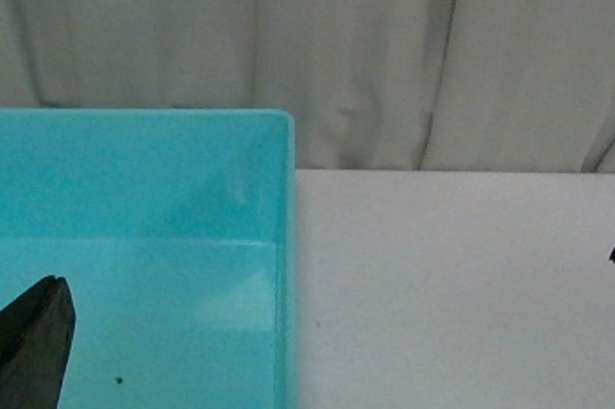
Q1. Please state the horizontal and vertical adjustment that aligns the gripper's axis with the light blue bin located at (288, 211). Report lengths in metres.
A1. 0.006 m to the left, 0.158 m down

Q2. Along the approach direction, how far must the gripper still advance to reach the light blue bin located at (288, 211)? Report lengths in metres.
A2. 0.231 m

